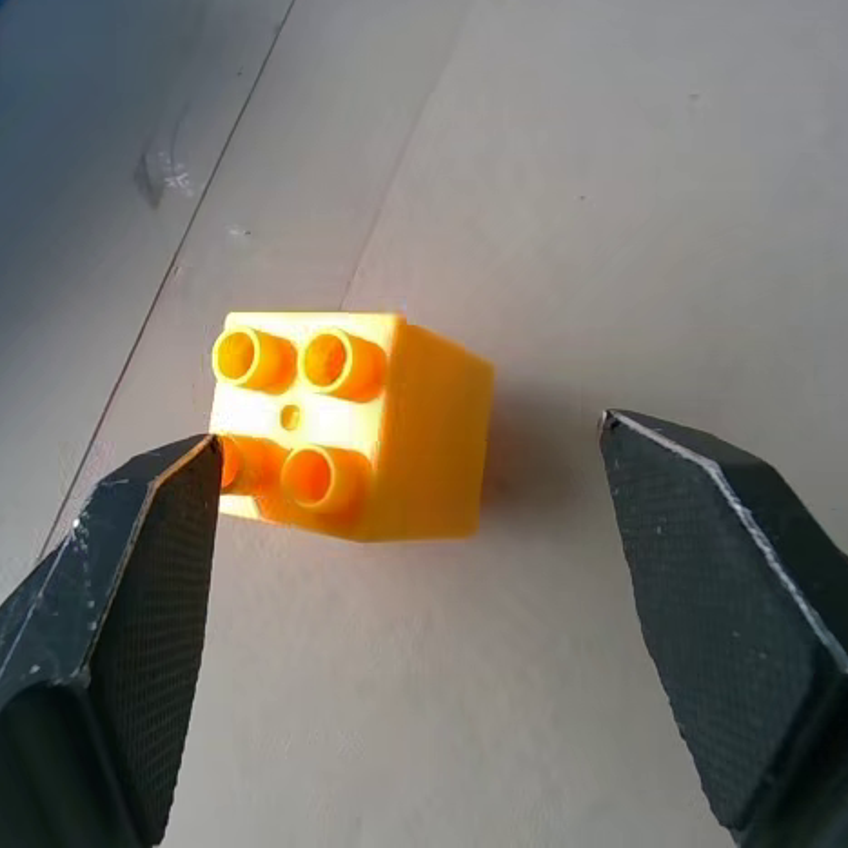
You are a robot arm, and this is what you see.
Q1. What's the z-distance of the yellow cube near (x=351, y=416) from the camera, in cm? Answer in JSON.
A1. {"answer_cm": 10.1}

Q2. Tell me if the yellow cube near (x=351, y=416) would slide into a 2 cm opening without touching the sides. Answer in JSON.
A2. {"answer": false}

